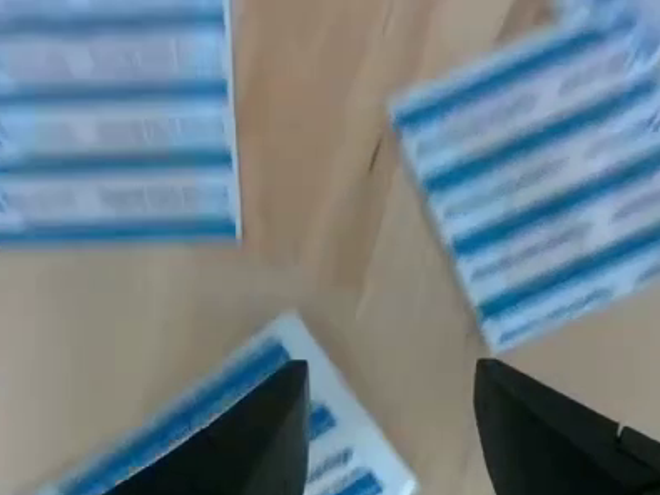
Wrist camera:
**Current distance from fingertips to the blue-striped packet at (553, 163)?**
6.3 centimetres.

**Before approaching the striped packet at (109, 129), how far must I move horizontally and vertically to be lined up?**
Left 6.7 centimetres / up 4.7 centimetres.

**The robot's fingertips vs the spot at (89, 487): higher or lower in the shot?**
Higher.

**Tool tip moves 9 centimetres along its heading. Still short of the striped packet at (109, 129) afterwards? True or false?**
False.

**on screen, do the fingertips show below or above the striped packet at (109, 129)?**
Below.

